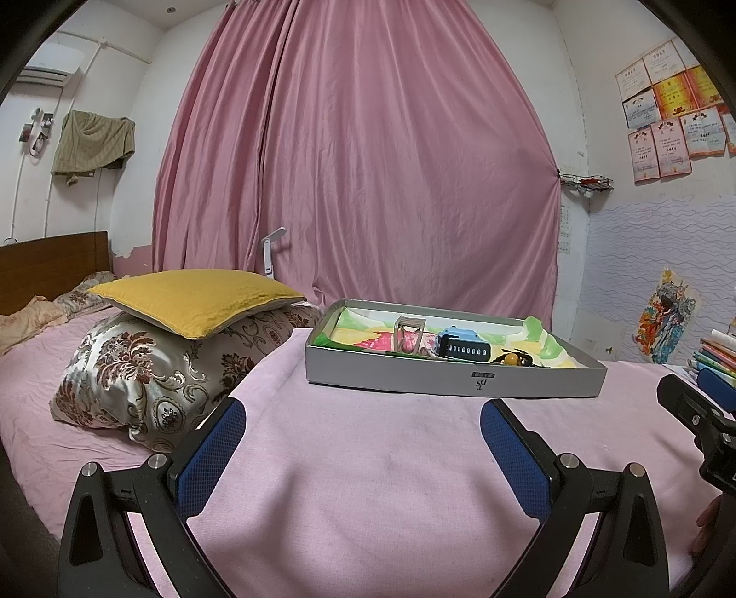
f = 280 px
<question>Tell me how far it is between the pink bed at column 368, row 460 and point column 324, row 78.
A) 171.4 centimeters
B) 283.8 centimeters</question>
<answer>A) 171.4 centimeters</answer>
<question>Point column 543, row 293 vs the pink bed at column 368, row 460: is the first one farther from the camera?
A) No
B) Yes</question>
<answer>B) Yes</answer>
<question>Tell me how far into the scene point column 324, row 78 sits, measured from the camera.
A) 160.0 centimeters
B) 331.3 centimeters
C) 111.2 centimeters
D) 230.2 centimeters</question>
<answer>C) 111.2 centimeters</answer>
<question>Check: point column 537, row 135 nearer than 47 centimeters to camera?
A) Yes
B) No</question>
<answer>B) No</answer>
